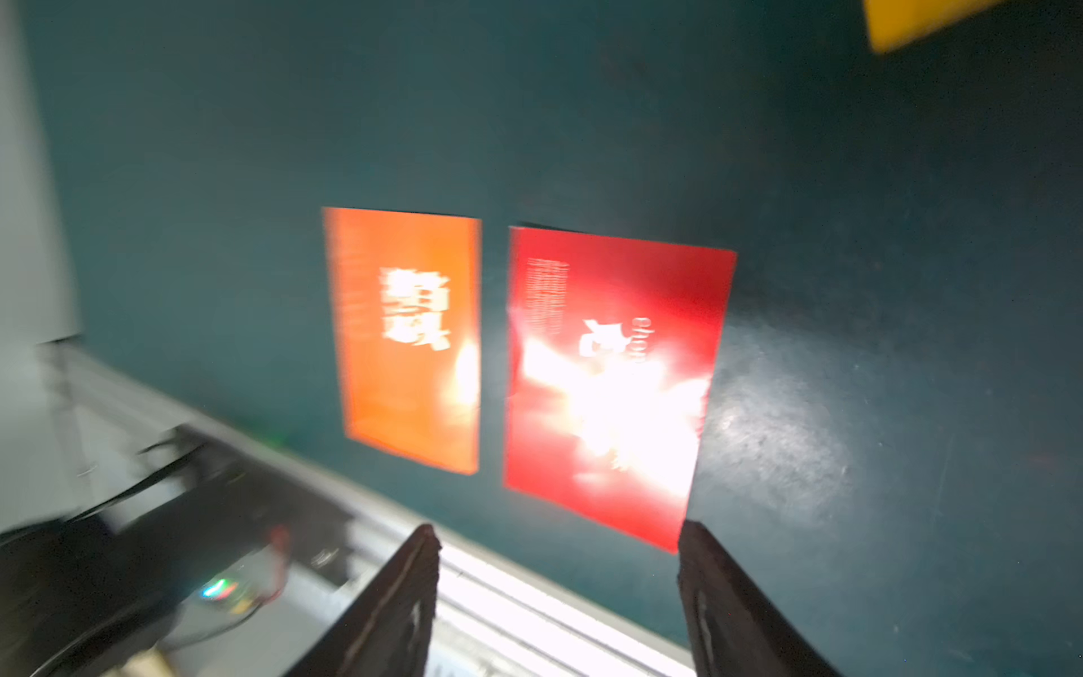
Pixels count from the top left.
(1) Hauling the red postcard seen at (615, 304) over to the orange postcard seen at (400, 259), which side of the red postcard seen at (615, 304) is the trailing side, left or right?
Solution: right
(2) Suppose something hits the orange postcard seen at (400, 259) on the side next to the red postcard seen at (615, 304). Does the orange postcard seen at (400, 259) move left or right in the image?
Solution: left
